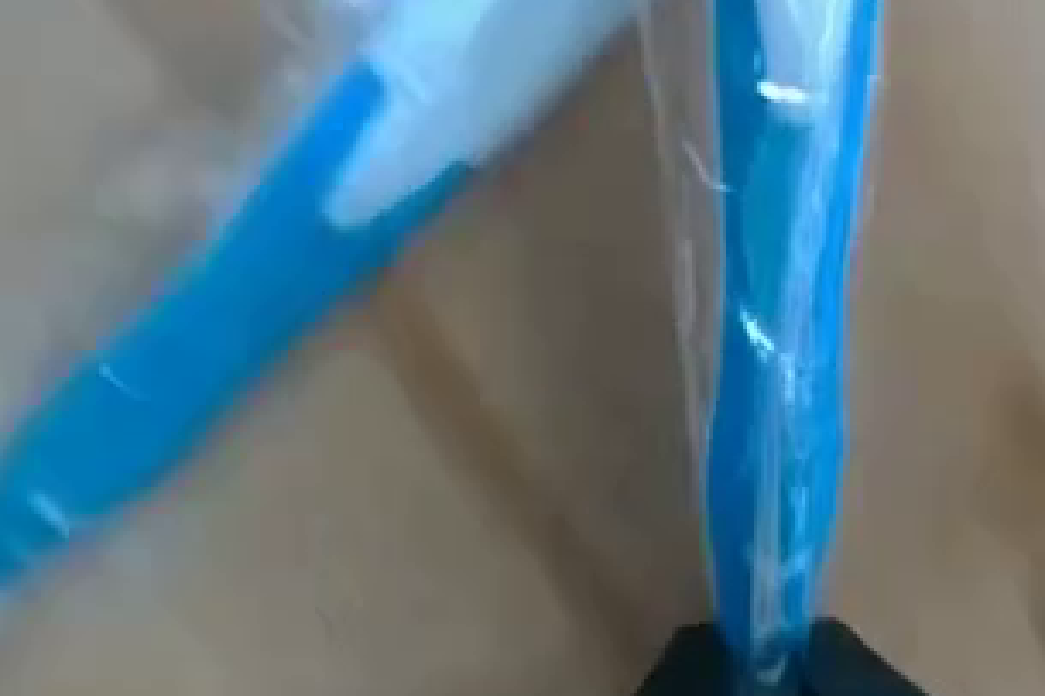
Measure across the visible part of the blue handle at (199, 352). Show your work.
Real size ≈ 1.1 cm
Edge pixels: (150, 306), (243, 392)
Size in pixels = √((243 − 150)² + (392 − 306)²) = 127 px
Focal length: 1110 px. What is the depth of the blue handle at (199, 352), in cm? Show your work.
Depth = focal length × real size / size in pixels = 1110 × 1.1 / 127 = 9.6 cm
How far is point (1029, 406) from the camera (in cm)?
10.5
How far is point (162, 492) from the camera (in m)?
0.11
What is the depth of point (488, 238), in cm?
10.0
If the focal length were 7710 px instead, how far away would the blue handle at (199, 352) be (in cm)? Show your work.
Depth = focal length × real size / size in pixels = 7710 × 1.1 / 127 = 66.8 cm
